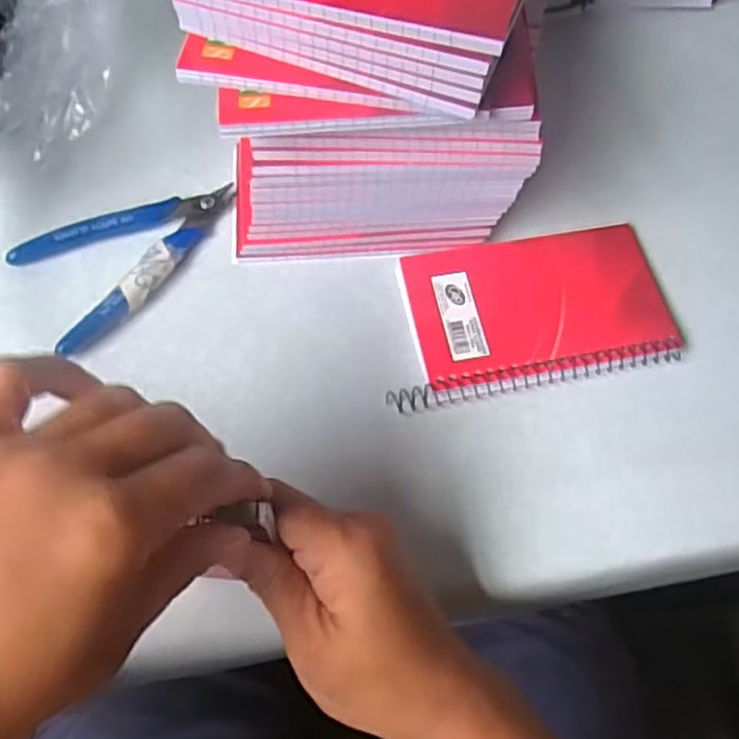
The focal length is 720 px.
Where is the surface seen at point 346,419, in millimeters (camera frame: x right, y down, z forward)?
(-11, 24, 349)

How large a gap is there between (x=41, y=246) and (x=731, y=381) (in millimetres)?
364

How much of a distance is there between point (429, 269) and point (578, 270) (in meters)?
0.079

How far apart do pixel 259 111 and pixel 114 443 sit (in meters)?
0.156

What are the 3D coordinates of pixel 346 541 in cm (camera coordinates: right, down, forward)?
(-0.8, 6.1, 26.2)

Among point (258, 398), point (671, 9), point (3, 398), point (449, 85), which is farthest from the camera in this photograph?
point (671, 9)

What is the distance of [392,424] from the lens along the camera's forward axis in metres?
0.348

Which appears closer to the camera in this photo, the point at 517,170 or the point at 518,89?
the point at 518,89

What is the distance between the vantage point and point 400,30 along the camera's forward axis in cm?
27.1

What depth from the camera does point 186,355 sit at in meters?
0.366

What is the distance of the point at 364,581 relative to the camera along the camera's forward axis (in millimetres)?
258

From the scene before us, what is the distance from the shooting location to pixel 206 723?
17.26 inches

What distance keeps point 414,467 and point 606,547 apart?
0.305 ft

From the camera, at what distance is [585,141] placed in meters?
0.418

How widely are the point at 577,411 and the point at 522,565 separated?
0.080m

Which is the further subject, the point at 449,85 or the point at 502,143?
the point at 502,143

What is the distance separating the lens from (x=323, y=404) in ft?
1.158

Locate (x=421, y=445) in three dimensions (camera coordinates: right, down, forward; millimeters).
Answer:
(25, 36, 344)

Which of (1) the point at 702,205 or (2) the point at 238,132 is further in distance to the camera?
(1) the point at 702,205

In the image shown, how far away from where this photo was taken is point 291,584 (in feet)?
0.878

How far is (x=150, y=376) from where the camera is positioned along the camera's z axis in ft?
1.179

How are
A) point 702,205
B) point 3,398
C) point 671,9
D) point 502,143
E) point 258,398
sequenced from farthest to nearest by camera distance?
point 671,9 > point 702,205 > point 258,398 > point 502,143 > point 3,398

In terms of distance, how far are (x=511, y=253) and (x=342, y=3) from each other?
0.532 ft
